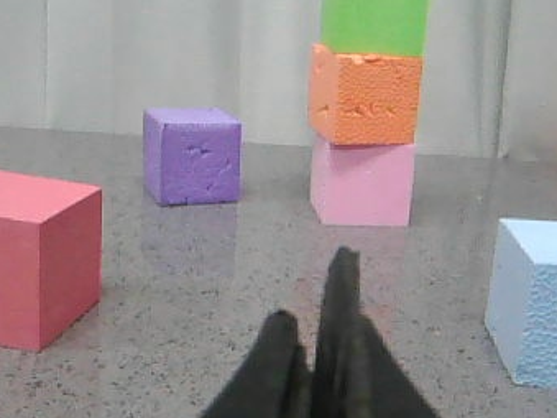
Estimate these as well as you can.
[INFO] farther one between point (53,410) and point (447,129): Point (447,129).
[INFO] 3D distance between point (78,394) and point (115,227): 209 mm.
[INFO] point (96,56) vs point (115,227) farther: Point (96,56).
